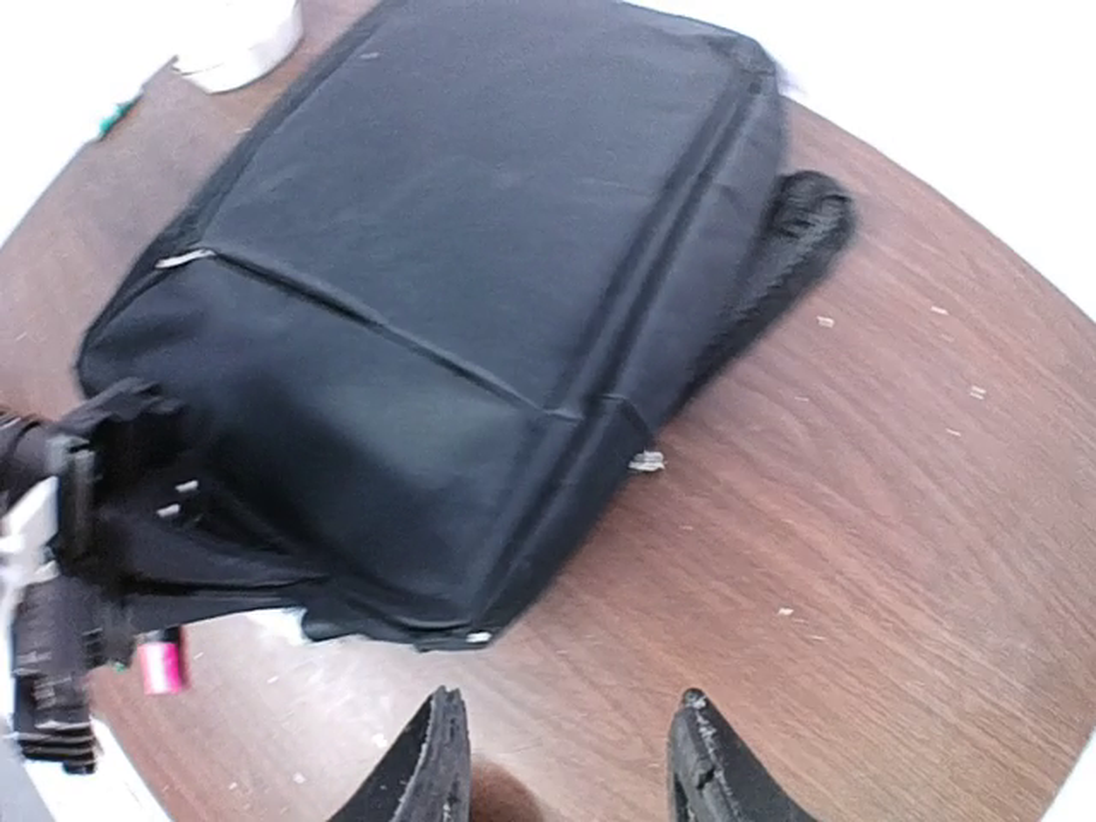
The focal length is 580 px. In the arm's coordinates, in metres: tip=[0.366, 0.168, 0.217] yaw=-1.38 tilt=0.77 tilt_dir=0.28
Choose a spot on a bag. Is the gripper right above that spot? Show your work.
Bag: at (504, 230)
Going straight down, the gripper lands at: (600, 647)
Error right in the picture: about -0.033 m
Error up in the picture: about 0.176 m
Picture right, in the arm's axes = (cos(yaw), sin(yaw)) = (cos(-1.38), sin(-1.38)) = (0.190, -0.982)
Picture up, in the arm's axes = (-sin(yaw), cos(yaw)) = (0.982, 0.190)
Move = error right * picture right + error up * picture up = -0.033 * (0.190, -0.982) + 0.176 * (0.982, 0.190) = (0.167, 0.066) m
New position = tip + move = (0.366, 0.168) + (0.167, 0.066) = (0.533, 0.234) m
Length of the move = sqrt(0.167^2 + 0.066^2) = 0.180 m
Lined up (within 0.02 m)? 0.180 >= 0.02, so no
